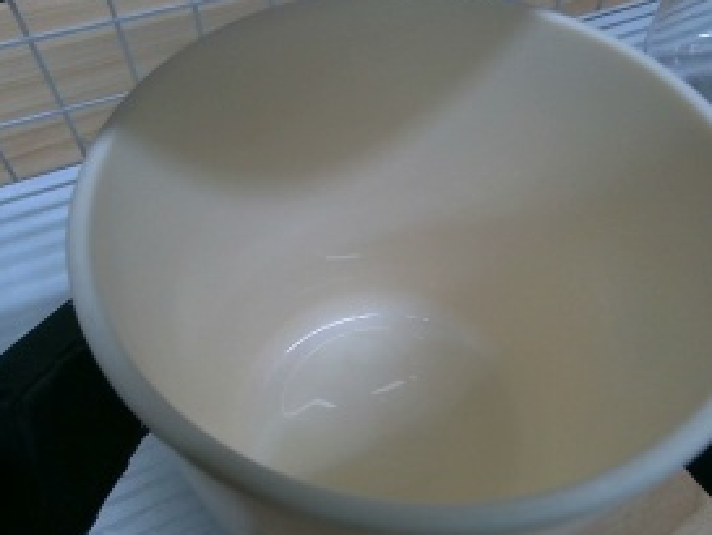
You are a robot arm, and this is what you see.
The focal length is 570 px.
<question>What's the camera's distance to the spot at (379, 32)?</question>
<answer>Roughly 9.2 centimetres.</answer>
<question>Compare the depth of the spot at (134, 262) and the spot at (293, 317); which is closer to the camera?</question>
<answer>The spot at (134, 262).</answer>
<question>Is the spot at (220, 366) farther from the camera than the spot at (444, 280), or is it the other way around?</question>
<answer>The spot at (444, 280).</answer>
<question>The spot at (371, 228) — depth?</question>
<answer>Roughly 12.4 centimetres.</answer>
